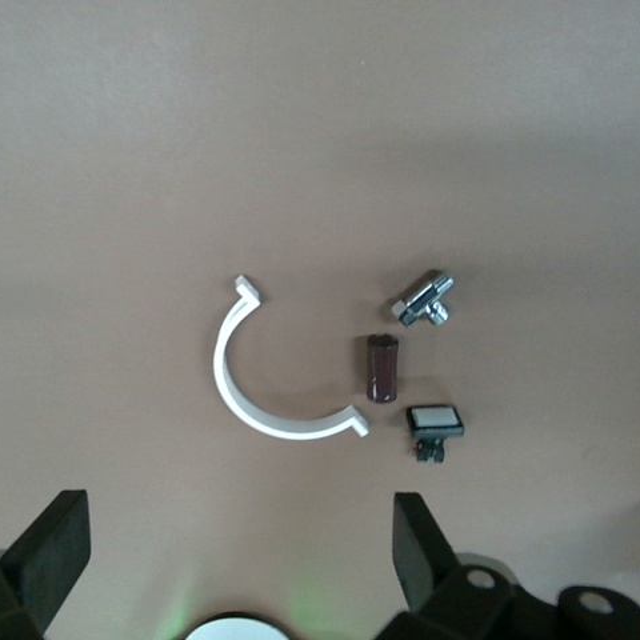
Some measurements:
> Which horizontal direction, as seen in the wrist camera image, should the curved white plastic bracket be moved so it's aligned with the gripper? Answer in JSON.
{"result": "left"}
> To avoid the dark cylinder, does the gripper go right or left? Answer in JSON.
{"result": "left"}
